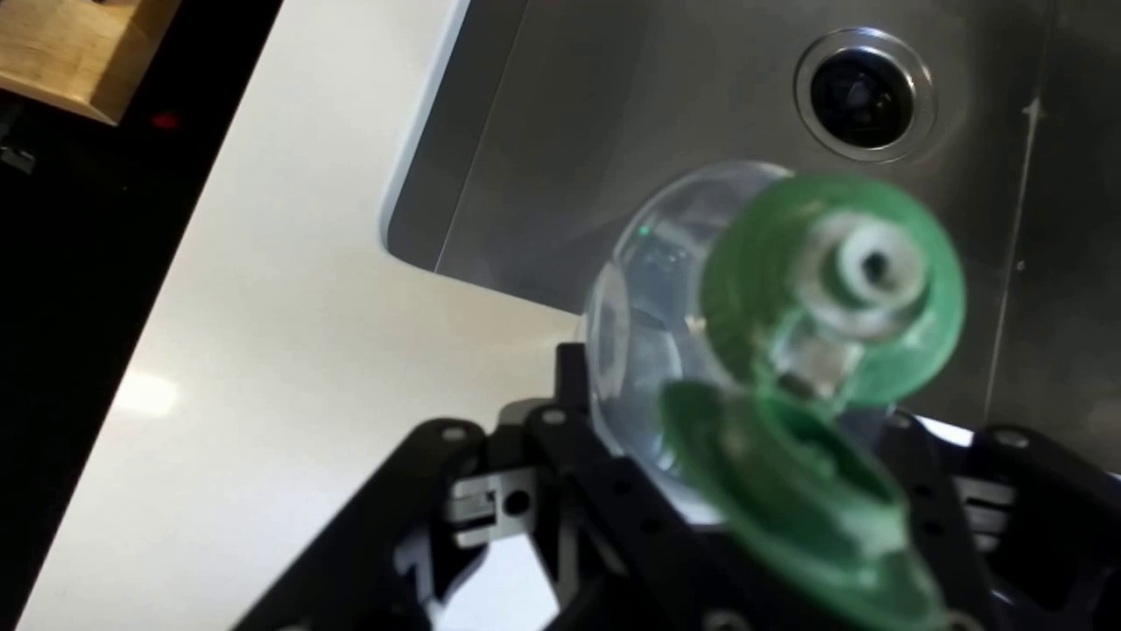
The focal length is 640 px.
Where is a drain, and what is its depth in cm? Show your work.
Position in the image: (862, 80)
Edge pixels: (795, 94), (934, 94)
Apparent span = 934 − 795 = 139 px
Physical span ≈ 11.8 cm
Depth = focal length × physical span ÷ apparent span = 640 × 11.8 ÷ 139 = 54.3 cm
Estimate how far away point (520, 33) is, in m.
0.510
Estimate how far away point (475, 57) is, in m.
0.503
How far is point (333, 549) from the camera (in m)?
0.088
